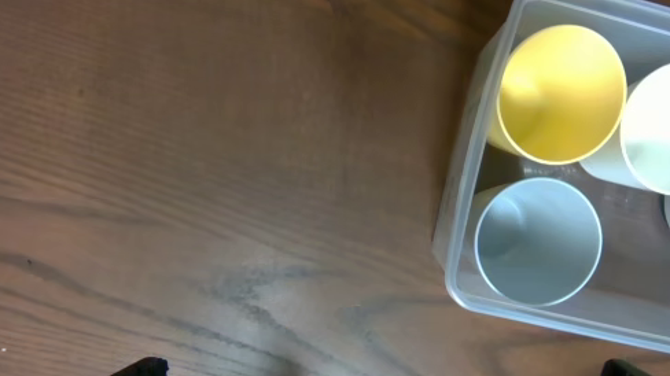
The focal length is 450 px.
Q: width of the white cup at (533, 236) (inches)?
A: 3.1in
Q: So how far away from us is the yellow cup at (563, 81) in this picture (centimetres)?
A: 29.0cm
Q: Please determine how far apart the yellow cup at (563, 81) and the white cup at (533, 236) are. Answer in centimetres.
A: 10.8cm
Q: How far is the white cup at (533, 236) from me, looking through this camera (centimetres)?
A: 32.5cm
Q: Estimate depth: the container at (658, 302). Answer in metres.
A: 0.364m
